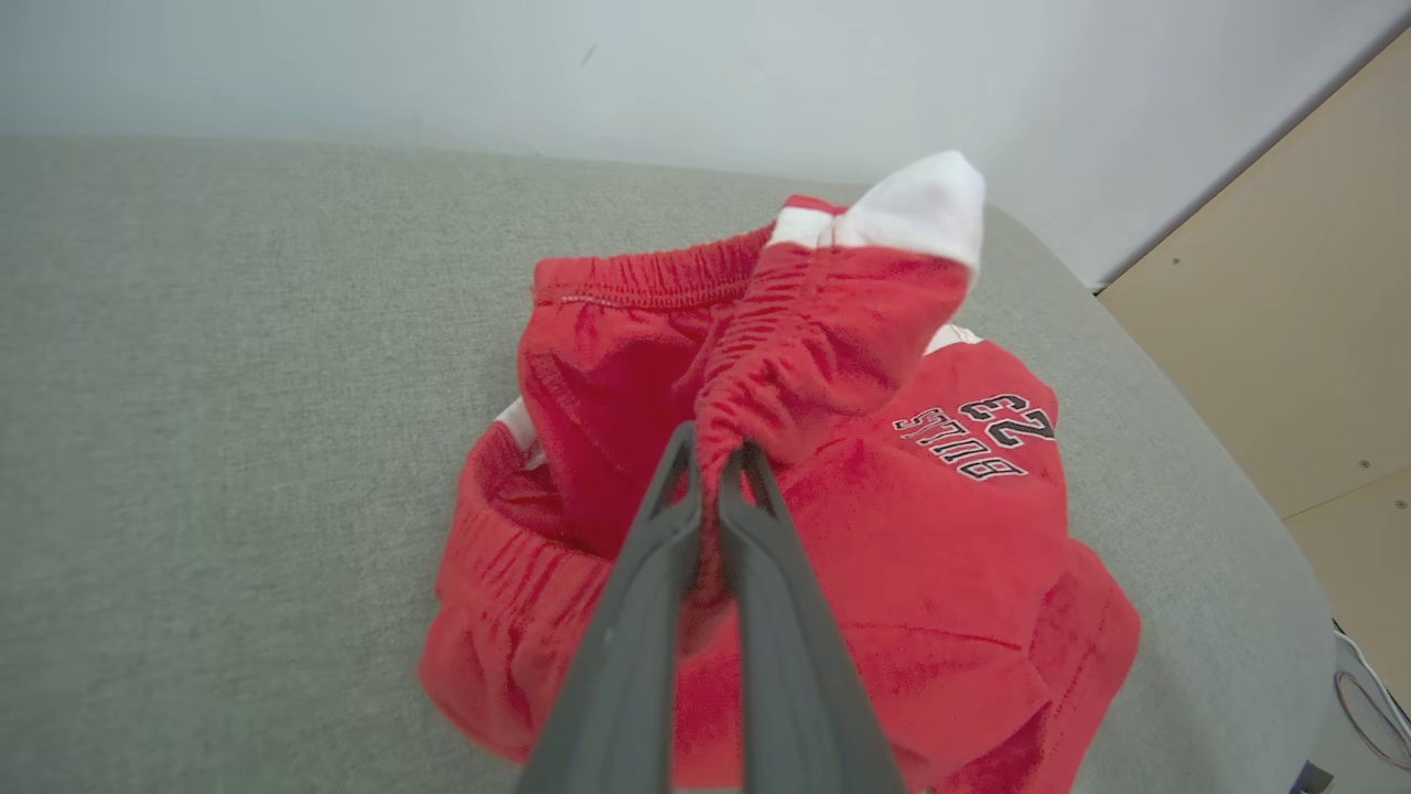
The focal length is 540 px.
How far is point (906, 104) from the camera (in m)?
0.56
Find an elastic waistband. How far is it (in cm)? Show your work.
Pixel: (688, 277)
Edge pixels: (652, 252), (660, 309)
Span in pixels = √((660 - 652)² + (309 - 252)²) = 58 px
Physical span ≈ 1.7 cm
Depth = focal length × physical span / span in pixels = 540 × 1.7 / 58 = 15.8 cm
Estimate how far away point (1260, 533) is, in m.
0.34
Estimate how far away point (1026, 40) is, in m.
0.55
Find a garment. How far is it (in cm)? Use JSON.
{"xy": [938, 566], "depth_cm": 16.5}
